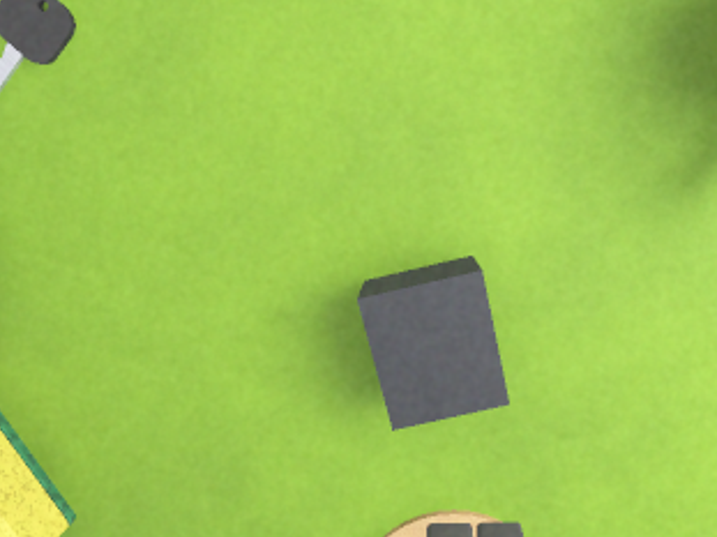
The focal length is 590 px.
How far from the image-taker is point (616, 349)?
10.61 inches

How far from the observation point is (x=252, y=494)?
0.299 meters

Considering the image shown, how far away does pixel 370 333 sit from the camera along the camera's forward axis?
0.240m

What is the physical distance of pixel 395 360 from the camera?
24.1 cm

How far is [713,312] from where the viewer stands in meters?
0.262

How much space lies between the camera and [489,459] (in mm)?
285
